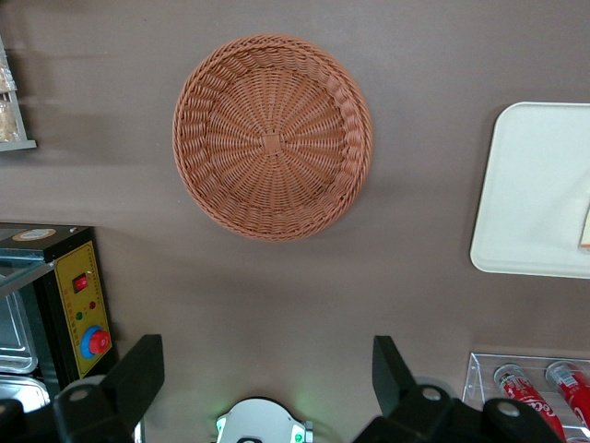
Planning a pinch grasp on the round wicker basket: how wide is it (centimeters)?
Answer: 28.9
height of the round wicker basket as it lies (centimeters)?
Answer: 6.1
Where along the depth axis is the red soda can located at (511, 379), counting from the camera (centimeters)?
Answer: 61.3
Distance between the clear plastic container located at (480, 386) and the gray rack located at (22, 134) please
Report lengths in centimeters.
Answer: 92.0
